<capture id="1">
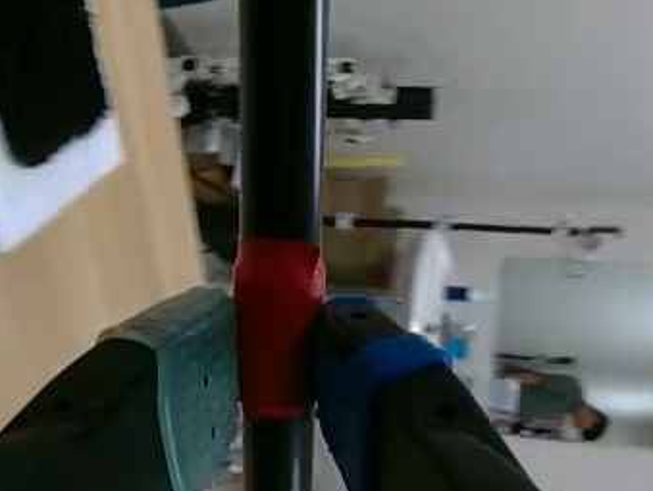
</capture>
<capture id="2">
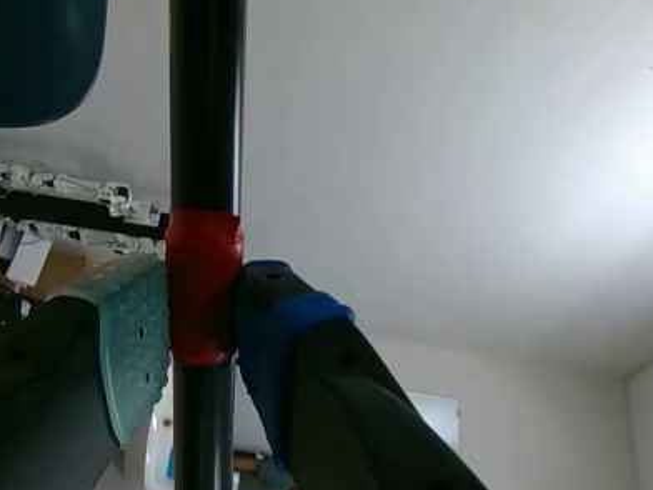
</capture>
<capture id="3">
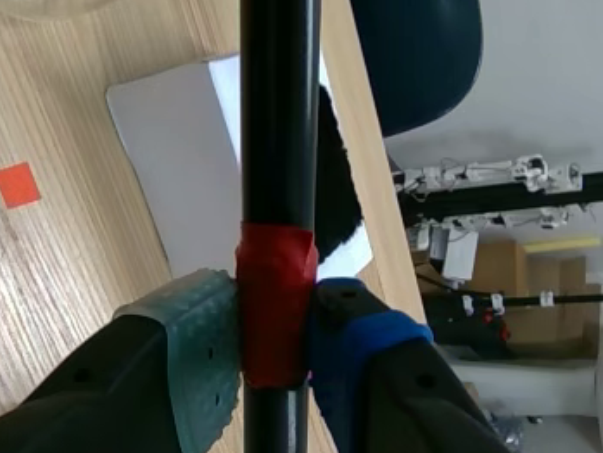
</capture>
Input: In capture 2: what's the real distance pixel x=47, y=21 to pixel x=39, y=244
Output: 1.670 m
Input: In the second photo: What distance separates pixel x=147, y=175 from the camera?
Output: 2.023 m
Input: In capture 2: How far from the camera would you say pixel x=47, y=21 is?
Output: 0.614 m
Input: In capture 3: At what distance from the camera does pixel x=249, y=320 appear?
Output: 0.121 m
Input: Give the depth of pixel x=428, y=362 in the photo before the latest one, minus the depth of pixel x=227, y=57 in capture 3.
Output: 2.561 m
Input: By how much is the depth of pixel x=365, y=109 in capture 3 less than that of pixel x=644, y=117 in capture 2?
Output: 0.974 m
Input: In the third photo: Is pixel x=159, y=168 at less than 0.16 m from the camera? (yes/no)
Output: no
